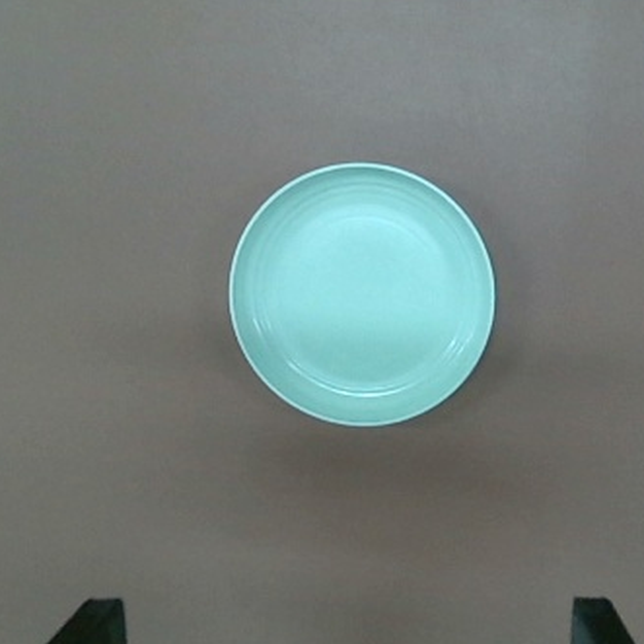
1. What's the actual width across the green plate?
About 19.7cm
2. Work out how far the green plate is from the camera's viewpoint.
About 58.1cm
